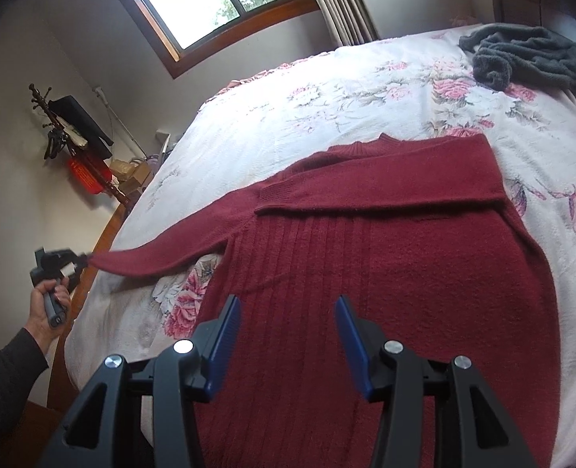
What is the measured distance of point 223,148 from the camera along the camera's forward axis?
786mm

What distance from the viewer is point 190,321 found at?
13.64 inches

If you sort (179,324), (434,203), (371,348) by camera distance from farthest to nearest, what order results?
(179,324) → (434,203) → (371,348)

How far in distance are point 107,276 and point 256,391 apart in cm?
57.5

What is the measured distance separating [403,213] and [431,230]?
49 millimetres

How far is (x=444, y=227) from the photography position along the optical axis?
0.884 feet

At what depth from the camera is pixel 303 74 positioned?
3.220 ft

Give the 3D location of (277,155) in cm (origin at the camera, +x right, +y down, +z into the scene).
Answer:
(-2.7, -19.9, 59.6)

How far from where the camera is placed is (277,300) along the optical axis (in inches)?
12.22

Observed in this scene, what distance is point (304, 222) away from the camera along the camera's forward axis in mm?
380

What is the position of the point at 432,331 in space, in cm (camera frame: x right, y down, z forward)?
(14.9, 9.9, 20.6)

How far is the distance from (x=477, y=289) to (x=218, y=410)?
33.5cm

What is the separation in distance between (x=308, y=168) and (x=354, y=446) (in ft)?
1.483

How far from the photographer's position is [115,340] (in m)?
0.376

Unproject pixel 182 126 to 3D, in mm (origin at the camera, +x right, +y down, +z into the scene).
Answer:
(-1101, -1126, 2218)

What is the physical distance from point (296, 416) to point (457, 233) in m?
0.286

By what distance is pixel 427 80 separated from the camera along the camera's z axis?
53.5 cm

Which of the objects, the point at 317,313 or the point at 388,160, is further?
the point at 388,160

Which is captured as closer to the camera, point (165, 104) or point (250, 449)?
point (250, 449)

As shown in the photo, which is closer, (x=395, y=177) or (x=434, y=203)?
(x=434, y=203)

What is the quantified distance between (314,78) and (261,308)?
98.1 centimetres

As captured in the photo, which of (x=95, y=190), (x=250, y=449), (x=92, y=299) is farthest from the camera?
(x=95, y=190)

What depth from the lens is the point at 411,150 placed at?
0.388 metres
